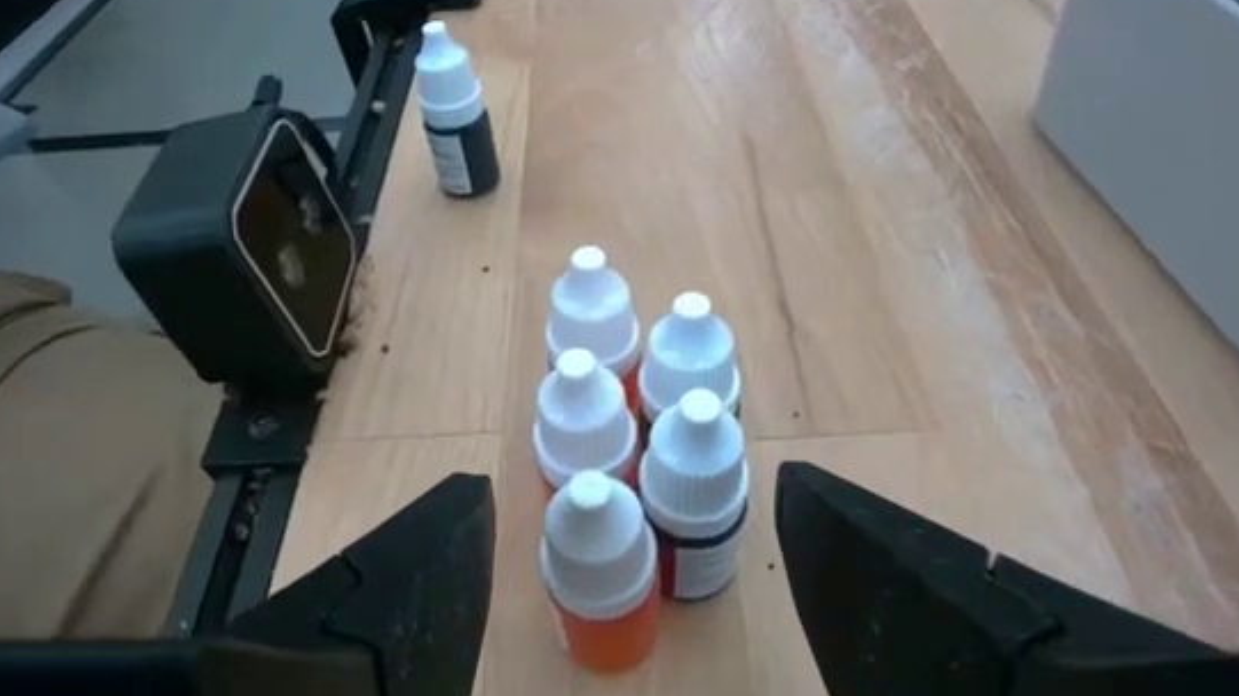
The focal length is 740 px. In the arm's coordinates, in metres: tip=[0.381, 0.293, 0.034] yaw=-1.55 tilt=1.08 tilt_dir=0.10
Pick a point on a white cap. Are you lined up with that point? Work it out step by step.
White cap: at (596, 552)
Where the gripper would land, going straight down: (641, 502)
Error right in the picture ≈ -0.007 m
Error up in the picture ≈ -0.009 m
Picture right, in the arm's axes = (cos(yaw), sin(yaw)) = (cos(-1.55), sin(-1.55)) = (0.021, -1.000)
Picture up, in the arm's axes = (-sin(yaw), cos(yaw)) = (1.000, 0.021)
Move = error right × picture right + error up × picture up = -0.007 × (0.021, -1.000) + (-0.009) × (1.000, 0.021) = (-0.009, 0.007) m
Target = tip + move = (0.381, 0.293) + (-0.009, 0.007) = (0.372, 0.300) m
Distance to move = √((-0.009)² + 0.007²) = 0.011 m
Lined up (within 0.02 m)? 0.011 < 0.02, so yes
